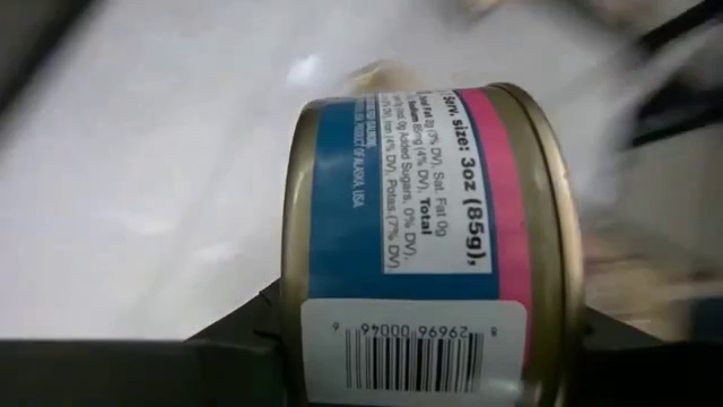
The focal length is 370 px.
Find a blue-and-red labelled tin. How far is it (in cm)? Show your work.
Pixel: (433, 260)
Endpoints: (284, 245), (578, 245)
Apparent size = 578 - 284 = 294 px
Physical size ~ 5.2 cm
Depth = focal length * physical size / apparent size = 370 * 5.2 / 294 = 6.5 cm
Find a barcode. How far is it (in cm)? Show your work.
Pixel: (410, 363)
Endpoints: (346, 359), (482, 363)
Apparent size = sqrt((482 - 346)**2 + (363 - 359)**2) = 136 px
Physical size ~ 2.3 cm
Depth = focal length * physical size / apparent size = 370 * 2.3 / 136 = 6.3 cm
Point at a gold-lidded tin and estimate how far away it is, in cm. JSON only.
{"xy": [554, 252], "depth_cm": 6.2}
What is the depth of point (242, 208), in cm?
40.9
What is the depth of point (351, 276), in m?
0.064
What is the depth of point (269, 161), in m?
0.425
